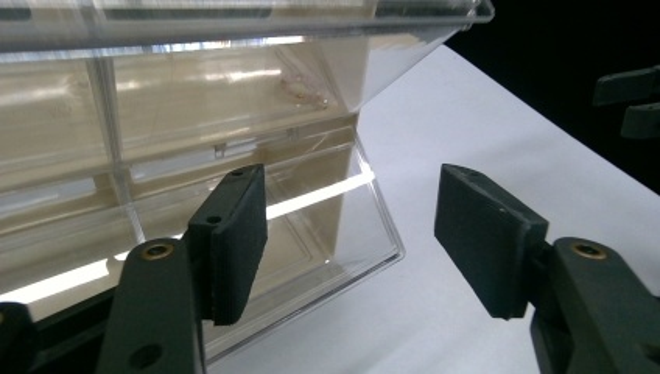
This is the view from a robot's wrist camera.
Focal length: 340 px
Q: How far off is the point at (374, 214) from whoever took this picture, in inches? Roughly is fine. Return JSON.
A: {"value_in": 8}
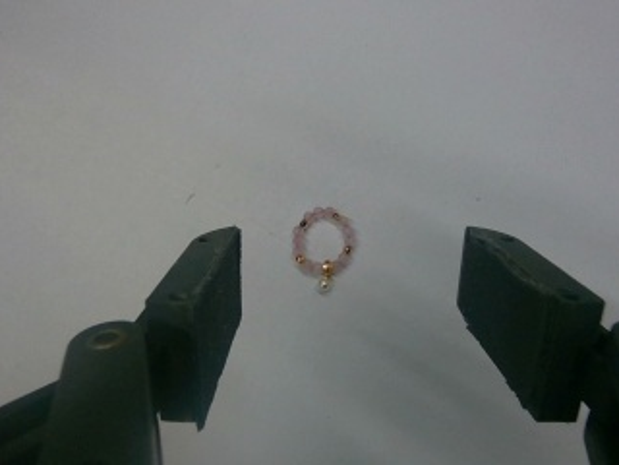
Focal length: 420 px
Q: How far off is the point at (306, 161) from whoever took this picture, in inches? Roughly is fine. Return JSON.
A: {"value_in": 7}
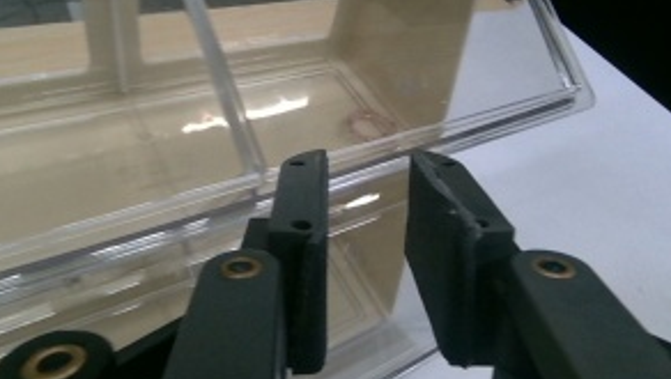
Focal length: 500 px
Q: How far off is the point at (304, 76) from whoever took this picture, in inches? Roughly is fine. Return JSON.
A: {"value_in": 11}
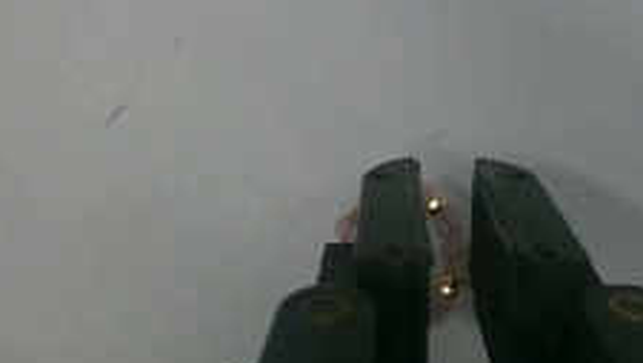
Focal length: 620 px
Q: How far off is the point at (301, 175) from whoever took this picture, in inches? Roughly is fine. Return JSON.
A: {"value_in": 5}
